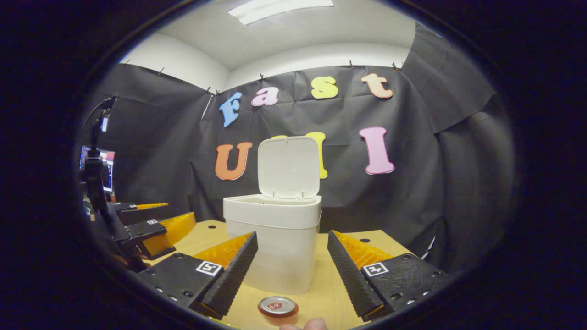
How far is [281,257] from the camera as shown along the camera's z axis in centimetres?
24.4

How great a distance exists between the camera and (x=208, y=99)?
118.1cm

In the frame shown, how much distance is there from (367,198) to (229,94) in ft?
4.899

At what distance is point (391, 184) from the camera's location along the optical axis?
0.670 metres

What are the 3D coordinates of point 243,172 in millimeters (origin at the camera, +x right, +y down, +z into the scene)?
(-347, 15, 930)

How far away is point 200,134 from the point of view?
111.2 centimetres

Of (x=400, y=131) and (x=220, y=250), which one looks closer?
(x=220, y=250)

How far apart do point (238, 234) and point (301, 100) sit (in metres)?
0.949

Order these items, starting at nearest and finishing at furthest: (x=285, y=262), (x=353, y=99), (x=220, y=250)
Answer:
(x=220, y=250) < (x=285, y=262) < (x=353, y=99)

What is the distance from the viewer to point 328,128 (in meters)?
0.817

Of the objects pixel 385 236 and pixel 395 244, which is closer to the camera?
pixel 395 244

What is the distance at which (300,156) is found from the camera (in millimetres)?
421

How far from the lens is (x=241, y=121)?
1008 millimetres

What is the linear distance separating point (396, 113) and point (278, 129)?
0.763 m

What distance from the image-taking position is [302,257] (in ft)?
0.800

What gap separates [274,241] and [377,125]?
826 millimetres

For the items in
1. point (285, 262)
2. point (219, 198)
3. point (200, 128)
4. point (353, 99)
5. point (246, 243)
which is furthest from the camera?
point (200, 128)

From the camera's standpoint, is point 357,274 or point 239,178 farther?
point 239,178

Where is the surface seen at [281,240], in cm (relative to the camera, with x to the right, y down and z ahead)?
(-2.7, 14.8, 24.3)

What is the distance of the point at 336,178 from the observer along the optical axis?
2.506 feet

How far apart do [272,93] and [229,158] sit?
64.2 cm

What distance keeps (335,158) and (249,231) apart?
2.111 ft

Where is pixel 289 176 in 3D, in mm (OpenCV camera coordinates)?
(-20, 19, 434)
